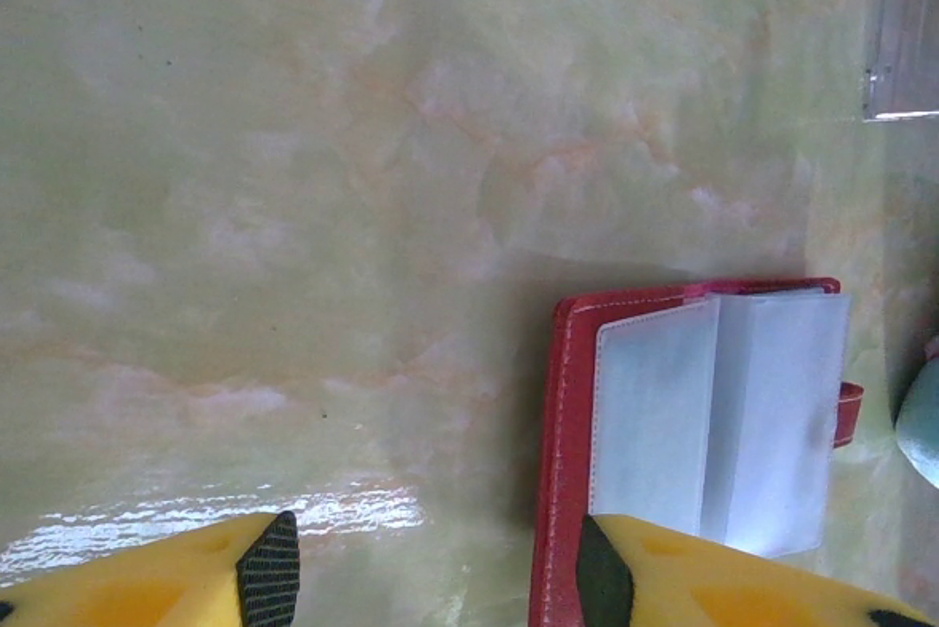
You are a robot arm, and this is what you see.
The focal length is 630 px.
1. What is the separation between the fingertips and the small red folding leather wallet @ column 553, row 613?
3 in.
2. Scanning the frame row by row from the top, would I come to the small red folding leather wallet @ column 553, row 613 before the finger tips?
No.
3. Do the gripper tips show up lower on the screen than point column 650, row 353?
Yes.
